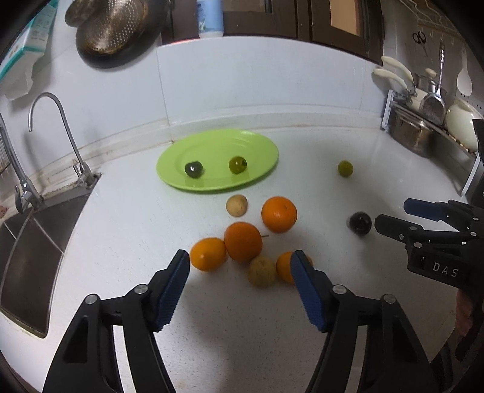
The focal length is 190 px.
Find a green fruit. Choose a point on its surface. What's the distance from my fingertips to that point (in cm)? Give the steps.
Where the fingertips would meet: at (239, 253), depth ~ 13.1 cm
Green fruit: at (237, 164), depth ~ 27.6 cm
Forward = object depth - fingertip depth = 27.6 - 13.1 = 14.5 cm
Right of the fingertips ~ -0.3 cm
Down from the fingertips ~ -9.7 cm
Total distance = sqrt(forward**2 + right**2 + down**2) = sqrt(14.5**2 + (-0.3)**2 + (-9.7)**2) = 17.4 cm
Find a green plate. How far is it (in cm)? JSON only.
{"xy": [214, 147], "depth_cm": 36.4}
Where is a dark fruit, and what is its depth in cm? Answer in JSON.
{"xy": [360, 221], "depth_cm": 18.6}
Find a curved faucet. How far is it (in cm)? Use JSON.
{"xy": [86, 176], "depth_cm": 31.7}
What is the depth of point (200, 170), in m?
0.282
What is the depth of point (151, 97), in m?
0.343
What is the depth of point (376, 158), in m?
0.342
